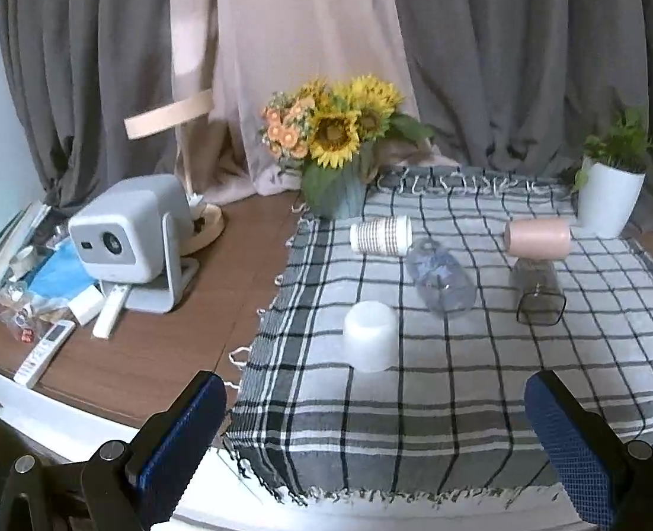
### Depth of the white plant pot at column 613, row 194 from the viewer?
51.6 cm

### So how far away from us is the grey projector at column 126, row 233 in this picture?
43.9 cm

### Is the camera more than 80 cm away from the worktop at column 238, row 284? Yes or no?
No

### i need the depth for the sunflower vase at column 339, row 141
55.0 cm

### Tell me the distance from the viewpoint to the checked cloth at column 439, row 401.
36.2 cm

